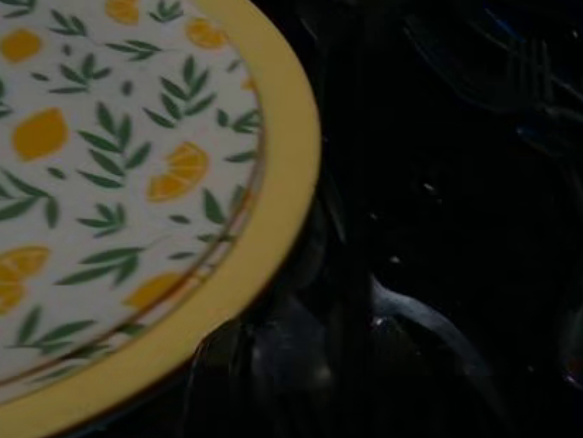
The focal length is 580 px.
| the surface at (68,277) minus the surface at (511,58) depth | -5 inches |
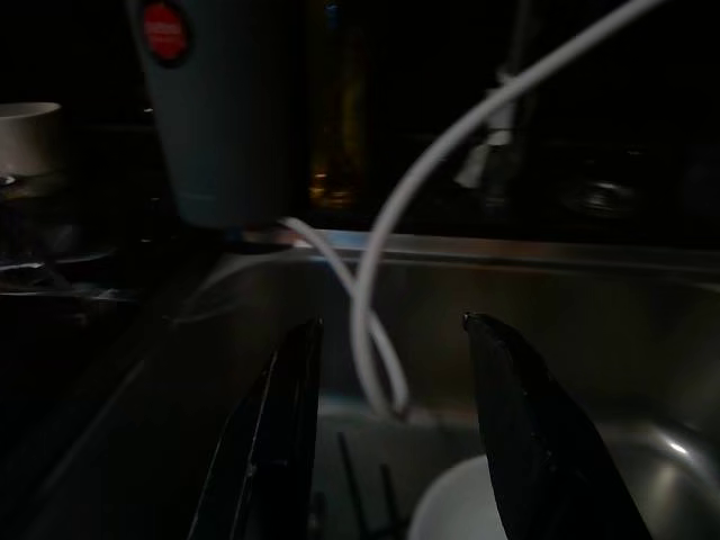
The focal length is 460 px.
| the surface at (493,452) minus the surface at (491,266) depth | -12 inches |
